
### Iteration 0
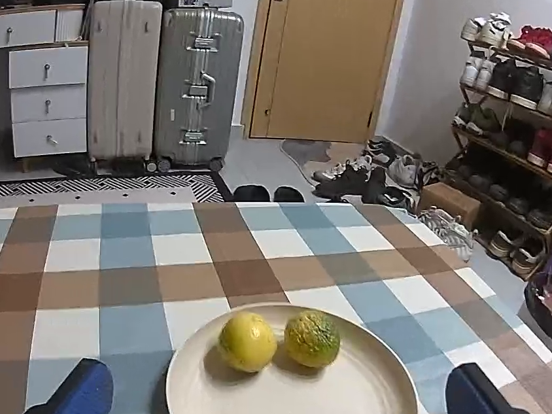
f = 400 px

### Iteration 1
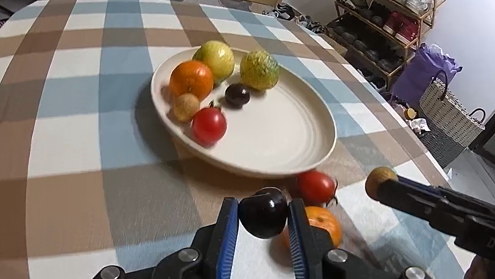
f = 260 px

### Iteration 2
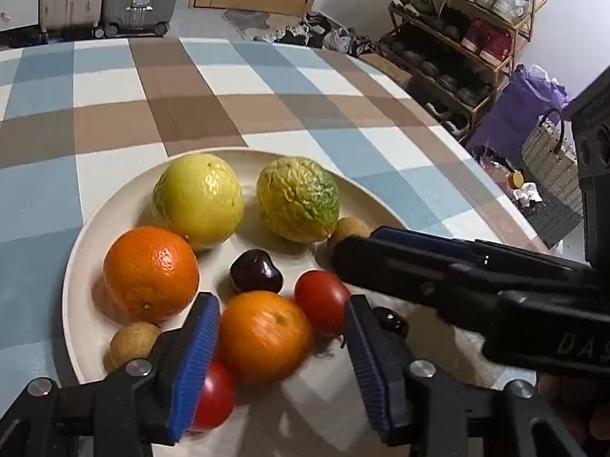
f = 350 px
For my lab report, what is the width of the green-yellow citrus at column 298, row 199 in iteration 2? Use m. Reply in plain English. roughly 0.045 m
